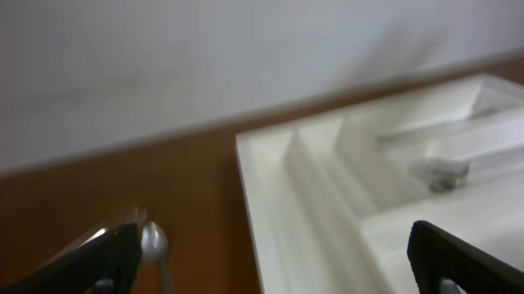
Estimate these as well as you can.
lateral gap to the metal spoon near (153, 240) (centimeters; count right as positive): -13.8
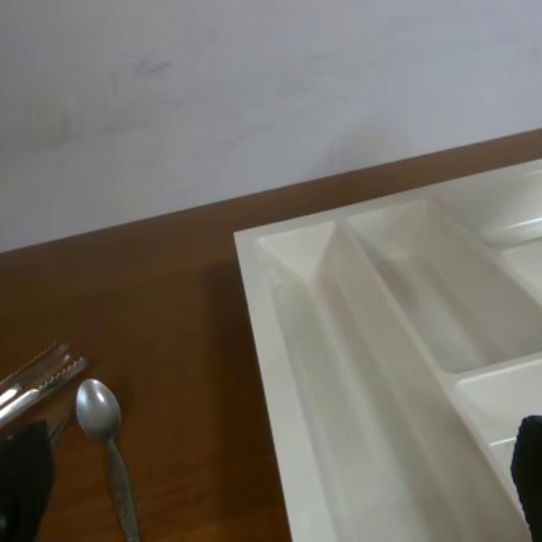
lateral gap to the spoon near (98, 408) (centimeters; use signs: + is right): -12.4
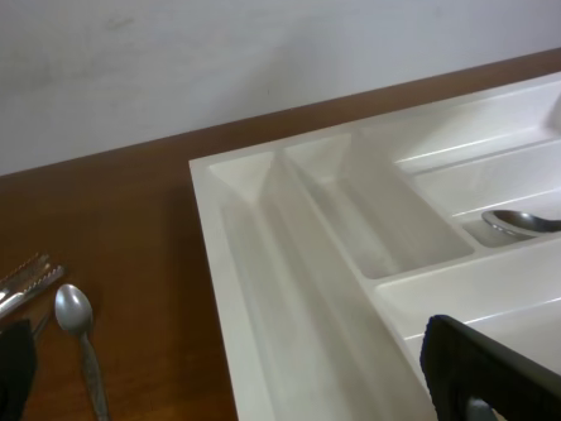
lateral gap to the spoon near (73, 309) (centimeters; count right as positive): -12.3
